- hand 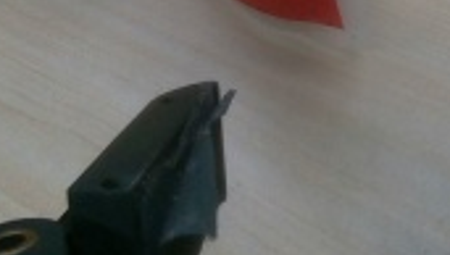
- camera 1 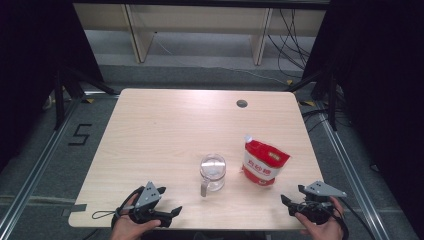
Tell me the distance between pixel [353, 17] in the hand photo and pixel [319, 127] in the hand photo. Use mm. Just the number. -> 40
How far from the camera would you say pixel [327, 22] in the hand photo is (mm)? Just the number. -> 160
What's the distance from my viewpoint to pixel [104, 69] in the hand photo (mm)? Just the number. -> 185
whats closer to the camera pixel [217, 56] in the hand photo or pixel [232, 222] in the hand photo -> pixel [232, 222] in the hand photo
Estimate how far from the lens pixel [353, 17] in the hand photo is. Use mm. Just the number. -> 175
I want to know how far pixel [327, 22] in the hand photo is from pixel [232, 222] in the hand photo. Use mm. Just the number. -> 61
